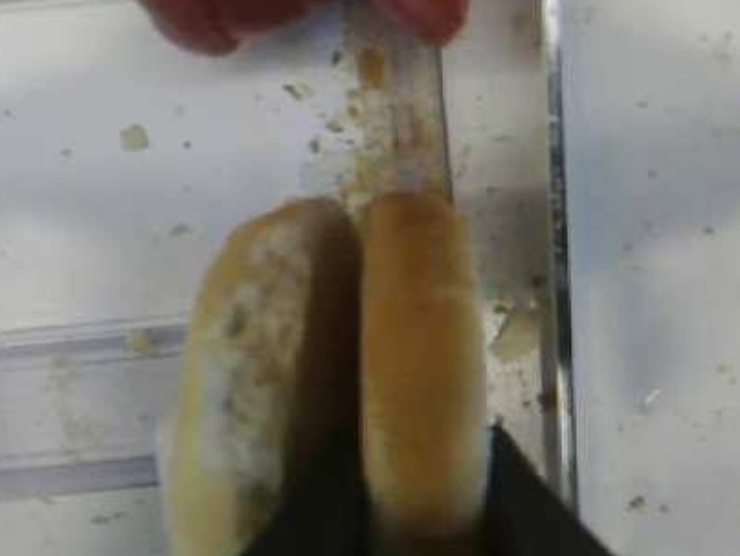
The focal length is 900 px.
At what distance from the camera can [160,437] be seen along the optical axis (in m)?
0.198

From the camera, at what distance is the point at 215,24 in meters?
0.139

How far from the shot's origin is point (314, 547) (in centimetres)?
8.6

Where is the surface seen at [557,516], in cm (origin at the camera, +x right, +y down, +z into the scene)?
(1.9, 2.4, 9.1)

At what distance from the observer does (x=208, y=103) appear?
182 mm

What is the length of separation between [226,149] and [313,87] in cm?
2.2

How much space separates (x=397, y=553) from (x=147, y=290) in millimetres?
108

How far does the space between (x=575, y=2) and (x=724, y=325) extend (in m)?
0.074

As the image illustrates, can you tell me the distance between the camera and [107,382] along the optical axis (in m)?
0.196

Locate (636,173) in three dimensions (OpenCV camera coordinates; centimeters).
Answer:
(5.4, -2.1, 18.0)

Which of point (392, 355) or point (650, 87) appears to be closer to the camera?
point (392, 355)

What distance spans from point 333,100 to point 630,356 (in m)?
0.082

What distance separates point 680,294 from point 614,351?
18 millimetres

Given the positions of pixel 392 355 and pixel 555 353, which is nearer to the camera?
pixel 392 355

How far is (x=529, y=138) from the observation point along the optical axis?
18.1 centimetres

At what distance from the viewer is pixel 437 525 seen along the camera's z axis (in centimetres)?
9.8

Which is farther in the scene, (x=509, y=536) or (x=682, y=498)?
(x=682, y=498)

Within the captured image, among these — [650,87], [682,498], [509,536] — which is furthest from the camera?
[682,498]

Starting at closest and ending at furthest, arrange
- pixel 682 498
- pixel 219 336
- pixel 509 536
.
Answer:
pixel 509 536 < pixel 219 336 < pixel 682 498

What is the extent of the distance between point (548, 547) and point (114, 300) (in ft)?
0.425

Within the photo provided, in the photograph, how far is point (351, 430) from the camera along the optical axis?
0.390 feet

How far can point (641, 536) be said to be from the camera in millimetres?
199

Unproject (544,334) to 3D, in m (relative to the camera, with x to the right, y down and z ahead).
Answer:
(0.037, 0.012, 0.191)
